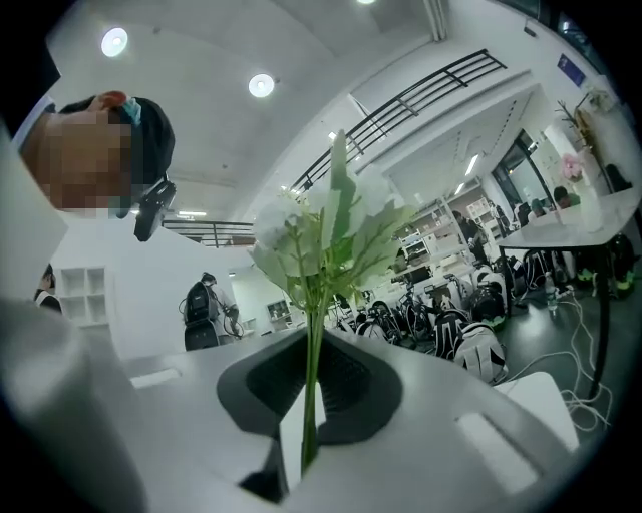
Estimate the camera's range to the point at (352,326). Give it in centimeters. 207.6 centimeters
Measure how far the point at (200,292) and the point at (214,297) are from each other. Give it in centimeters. 14.7 centimeters
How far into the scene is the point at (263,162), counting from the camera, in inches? 168.7 inches
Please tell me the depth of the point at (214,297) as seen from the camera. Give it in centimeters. 119.7 centimeters
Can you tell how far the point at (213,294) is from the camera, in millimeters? 1206 millimeters
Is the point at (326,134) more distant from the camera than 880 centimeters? No
